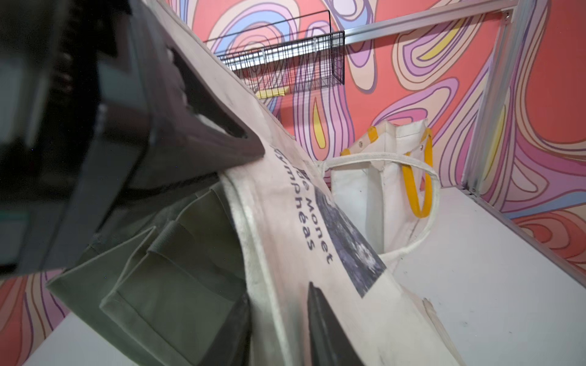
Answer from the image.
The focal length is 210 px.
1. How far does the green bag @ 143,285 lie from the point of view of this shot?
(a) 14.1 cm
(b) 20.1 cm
(b)
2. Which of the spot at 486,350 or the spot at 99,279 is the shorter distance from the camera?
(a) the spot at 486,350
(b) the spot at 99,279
(b)
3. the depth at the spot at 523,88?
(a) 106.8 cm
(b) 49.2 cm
(b)
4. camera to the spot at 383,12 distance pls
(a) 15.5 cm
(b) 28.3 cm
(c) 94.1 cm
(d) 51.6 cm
(d)
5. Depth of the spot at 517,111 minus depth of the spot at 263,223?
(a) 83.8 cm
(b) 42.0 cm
(b)
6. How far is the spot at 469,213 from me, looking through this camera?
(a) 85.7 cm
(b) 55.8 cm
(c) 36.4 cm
(b)
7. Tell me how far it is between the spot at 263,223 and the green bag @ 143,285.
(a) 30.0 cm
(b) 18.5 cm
(b)
